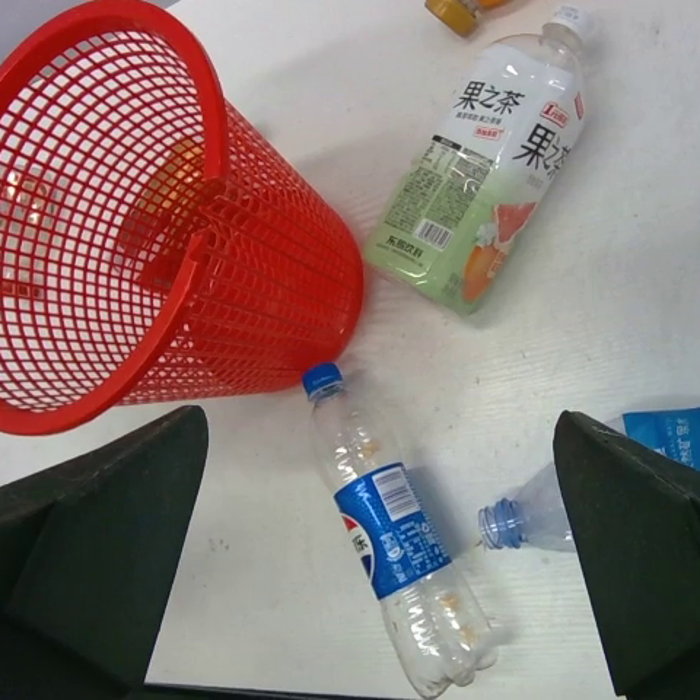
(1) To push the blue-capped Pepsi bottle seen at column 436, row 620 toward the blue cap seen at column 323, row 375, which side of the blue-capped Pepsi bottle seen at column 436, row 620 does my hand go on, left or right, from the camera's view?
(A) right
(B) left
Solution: A
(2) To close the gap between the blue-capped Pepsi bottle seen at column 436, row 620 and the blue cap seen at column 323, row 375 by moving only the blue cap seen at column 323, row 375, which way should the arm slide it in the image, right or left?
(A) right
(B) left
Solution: A
